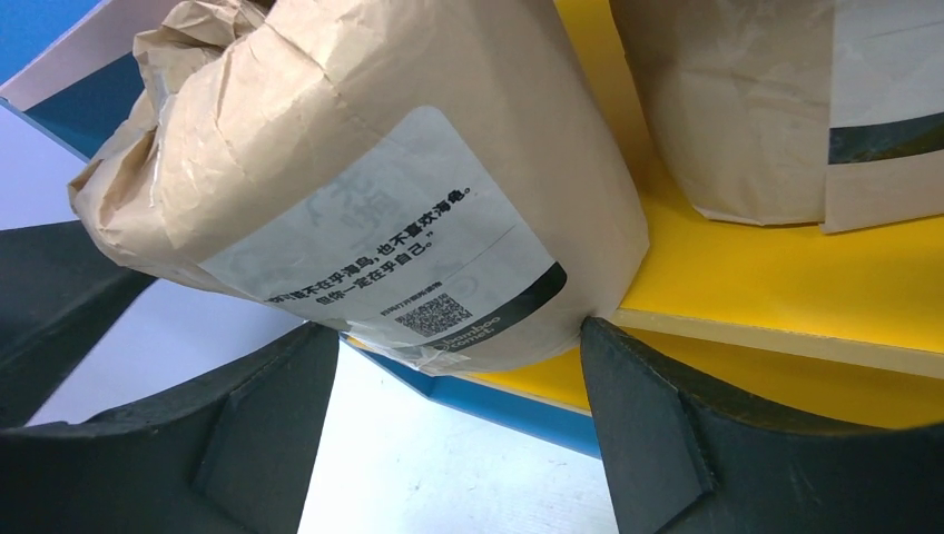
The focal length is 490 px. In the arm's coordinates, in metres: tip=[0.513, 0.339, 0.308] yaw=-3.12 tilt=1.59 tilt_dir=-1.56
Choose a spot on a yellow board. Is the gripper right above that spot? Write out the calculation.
Yellow board: pixel (780, 278)
Where the gripper would land: (458, 325)
Error right in the image: about 0.089 m
Error up in the image: about -0.002 m
Image right, in the arm's axes = (cos(yaw), sin(yaw)) = (cos(-3.12), sin(-3.12)) = (-1.000, -0.022)
Image up, in the arm's axes = (-sin(yaw), cos(yaw)) = (0.022, -1.000)
Move = error right * image right + error up * image up = 0.089 * (-1.000, -0.022) + (-0.002) * (0.022, -1.000) = (-0.089, 0.000) m
Target = tip + move = (0.513, 0.339) + (-0.089, 0.000) = (0.424, 0.339) m
Distance to move = sqrt((-0.089)^2 + 0.000^2) = 0.089 m
Lined up (within 0.02 m)? 0.089 >= 0.02, so no
